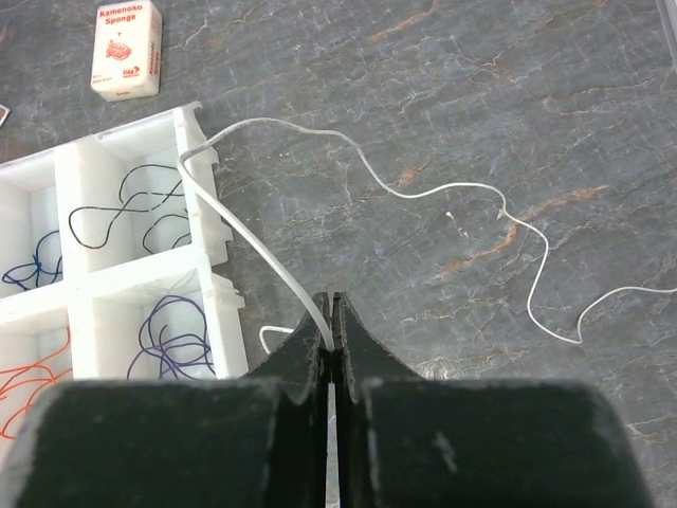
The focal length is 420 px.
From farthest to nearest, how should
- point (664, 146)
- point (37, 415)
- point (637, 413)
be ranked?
point (664, 146), point (637, 413), point (37, 415)

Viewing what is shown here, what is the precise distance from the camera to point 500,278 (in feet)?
1.245

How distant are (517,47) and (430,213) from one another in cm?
20.2

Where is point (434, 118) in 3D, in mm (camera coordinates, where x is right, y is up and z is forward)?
(100, 140, 422)

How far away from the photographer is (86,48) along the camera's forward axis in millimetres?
510

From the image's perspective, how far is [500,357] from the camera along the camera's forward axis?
0.365 meters

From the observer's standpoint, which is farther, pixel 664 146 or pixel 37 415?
pixel 664 146

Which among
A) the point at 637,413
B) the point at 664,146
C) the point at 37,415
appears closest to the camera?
the point at 37,415

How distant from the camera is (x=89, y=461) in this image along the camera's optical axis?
0.030 meters

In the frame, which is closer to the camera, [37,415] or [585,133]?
[37,415]

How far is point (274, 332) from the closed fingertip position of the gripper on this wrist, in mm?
263

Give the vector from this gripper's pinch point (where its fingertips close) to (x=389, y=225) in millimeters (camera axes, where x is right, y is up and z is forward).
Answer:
(54, 46, 256)

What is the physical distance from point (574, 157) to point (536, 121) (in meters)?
0.051

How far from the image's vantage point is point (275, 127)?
1.465 feet

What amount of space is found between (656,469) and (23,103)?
2.488ft

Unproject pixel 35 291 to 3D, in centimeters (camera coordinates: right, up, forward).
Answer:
(-26.3, -3.2, 35.6)

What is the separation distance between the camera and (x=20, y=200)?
455 mm

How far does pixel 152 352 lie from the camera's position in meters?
0.402

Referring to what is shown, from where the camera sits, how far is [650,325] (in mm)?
353

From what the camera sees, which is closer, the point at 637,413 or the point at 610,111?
the point at 637,413

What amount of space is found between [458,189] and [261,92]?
0.788ft

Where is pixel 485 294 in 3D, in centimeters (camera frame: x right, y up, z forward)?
(13.6, -3.7, 37.9)

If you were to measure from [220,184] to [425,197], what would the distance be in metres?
0.215

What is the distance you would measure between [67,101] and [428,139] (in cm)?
43.3

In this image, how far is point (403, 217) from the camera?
1.329ft

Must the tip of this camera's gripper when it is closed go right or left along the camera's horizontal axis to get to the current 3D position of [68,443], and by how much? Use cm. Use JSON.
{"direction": "left", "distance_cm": 1.8}

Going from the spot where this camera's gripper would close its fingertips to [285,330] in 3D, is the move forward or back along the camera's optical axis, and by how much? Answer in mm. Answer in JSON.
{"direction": "forward", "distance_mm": 249}
